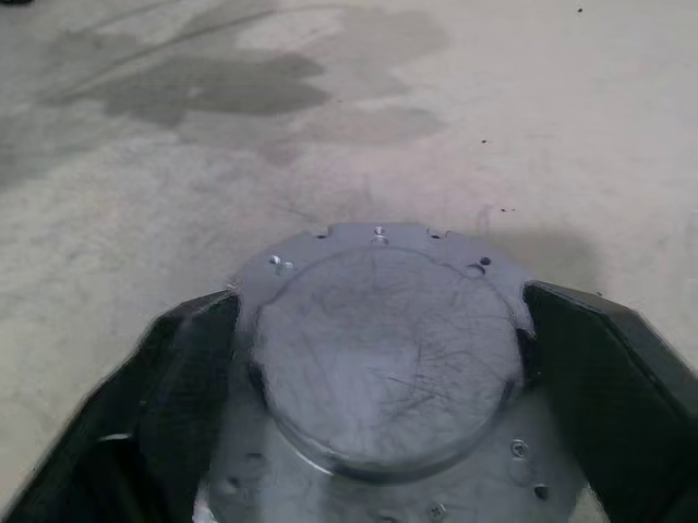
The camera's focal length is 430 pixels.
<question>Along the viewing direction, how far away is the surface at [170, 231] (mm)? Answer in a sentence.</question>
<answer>That's 166 millimeters.</answer>
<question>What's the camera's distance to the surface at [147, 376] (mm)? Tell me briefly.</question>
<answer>Estimated at 64 millimeters.</answer>
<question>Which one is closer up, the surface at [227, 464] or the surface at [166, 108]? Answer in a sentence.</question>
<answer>The surface at [227, 464] is closest.</answer>
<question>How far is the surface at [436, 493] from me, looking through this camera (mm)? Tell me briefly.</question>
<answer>76 millimeters, roughly.</answer>
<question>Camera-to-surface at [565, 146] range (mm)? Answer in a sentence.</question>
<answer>It's roughly 165 millimeters from the lens.</answer>
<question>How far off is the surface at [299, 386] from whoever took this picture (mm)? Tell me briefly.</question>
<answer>Roughly 87 millimeters.</answer>
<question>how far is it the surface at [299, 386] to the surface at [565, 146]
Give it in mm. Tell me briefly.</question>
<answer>Roughly 141 millimeters.</answer>
